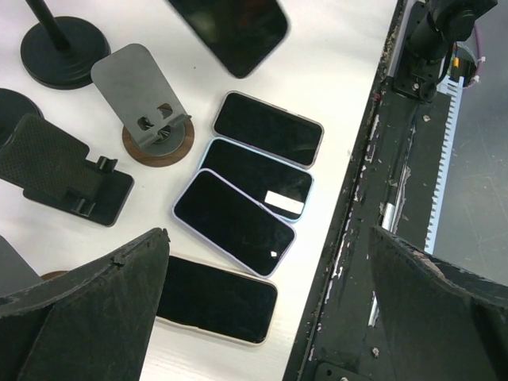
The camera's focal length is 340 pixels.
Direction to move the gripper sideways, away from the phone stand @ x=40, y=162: right.
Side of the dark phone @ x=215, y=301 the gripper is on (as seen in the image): right
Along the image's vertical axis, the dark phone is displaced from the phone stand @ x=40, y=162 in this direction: down.
